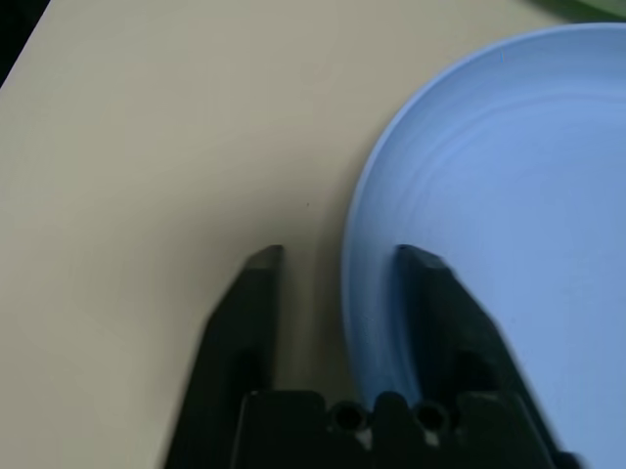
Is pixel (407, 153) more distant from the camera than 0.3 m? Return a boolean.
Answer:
false
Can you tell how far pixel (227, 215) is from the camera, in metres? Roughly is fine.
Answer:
0.14 m
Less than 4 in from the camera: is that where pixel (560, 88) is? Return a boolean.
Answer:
false
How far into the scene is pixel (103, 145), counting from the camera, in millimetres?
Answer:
152 mm
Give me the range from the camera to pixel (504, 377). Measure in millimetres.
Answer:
70 mm
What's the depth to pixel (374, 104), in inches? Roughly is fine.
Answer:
6 in
